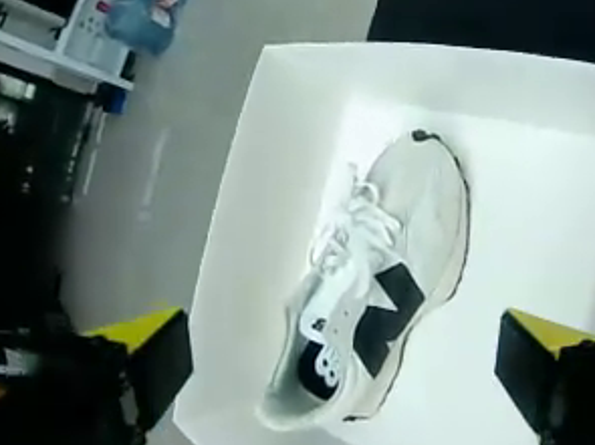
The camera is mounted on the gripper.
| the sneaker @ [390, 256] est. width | 11 centimetres |
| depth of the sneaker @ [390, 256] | 33 centimetres |
